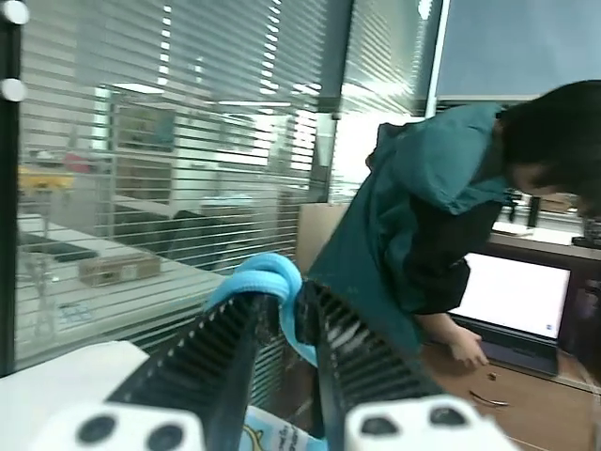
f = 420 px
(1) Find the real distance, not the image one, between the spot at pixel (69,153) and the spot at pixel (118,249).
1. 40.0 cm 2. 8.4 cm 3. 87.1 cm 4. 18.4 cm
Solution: 4. 18.4 cm
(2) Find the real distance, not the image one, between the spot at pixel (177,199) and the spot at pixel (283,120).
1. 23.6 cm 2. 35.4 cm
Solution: 2. 35.4 cm
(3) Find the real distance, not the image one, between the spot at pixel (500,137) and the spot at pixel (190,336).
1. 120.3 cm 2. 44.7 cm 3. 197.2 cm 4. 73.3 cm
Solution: 4. 73.3 cm
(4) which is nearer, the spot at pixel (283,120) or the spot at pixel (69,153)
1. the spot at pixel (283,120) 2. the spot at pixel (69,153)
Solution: 2. the spot at pixel (69,153)
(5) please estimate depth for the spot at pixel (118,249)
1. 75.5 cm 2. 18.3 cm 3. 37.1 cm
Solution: 1. 75.5 cm
